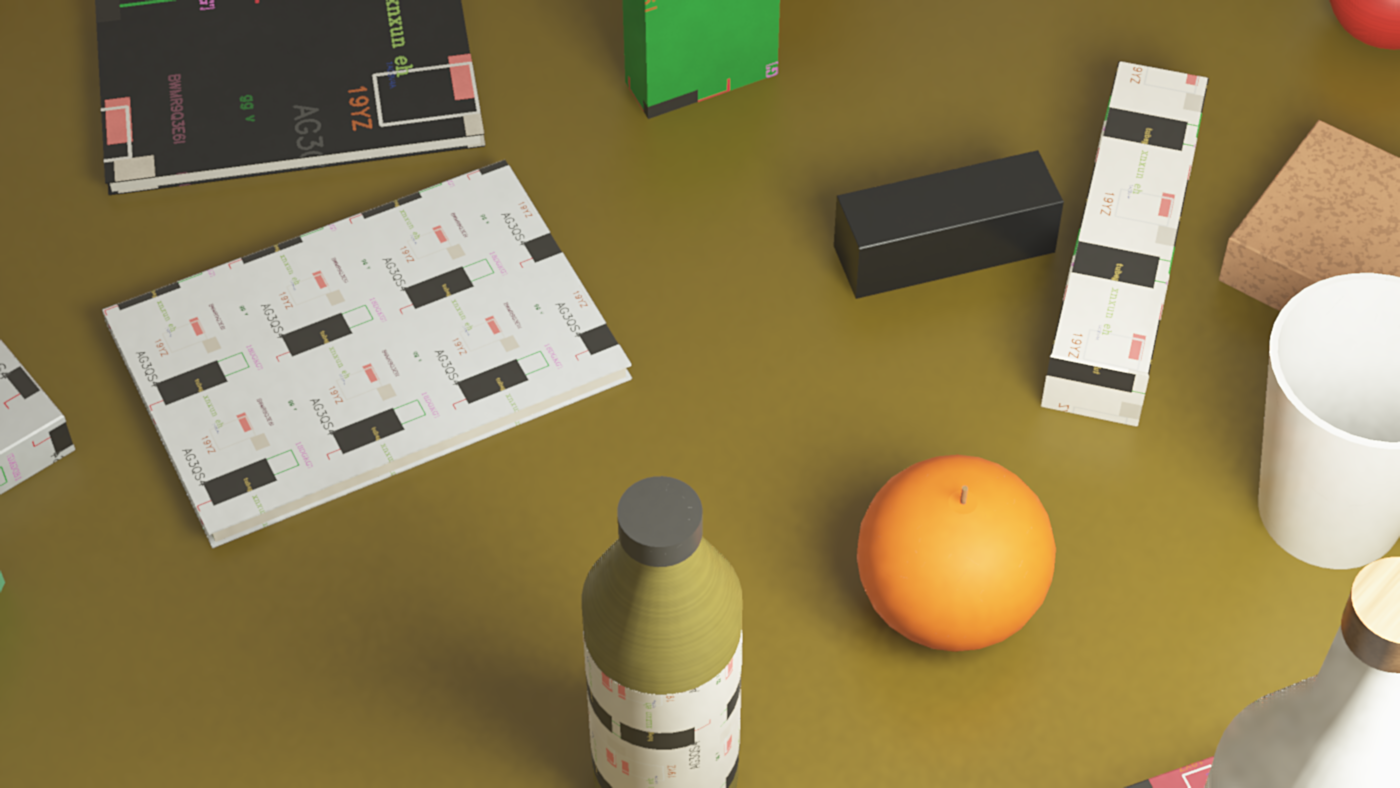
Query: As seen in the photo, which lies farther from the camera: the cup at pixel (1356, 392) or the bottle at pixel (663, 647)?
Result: The cup
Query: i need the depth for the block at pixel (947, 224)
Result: 1.21 metres
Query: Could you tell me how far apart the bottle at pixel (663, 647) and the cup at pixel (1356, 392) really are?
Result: 0.37 metres
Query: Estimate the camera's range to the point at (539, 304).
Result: 1.22 metres
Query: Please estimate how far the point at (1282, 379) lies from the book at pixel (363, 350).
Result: 0.41 metres
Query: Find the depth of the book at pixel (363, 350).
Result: 1.20 metres
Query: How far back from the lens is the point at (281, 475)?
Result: 1.16 metres
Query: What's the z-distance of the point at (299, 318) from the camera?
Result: 1.21 metres
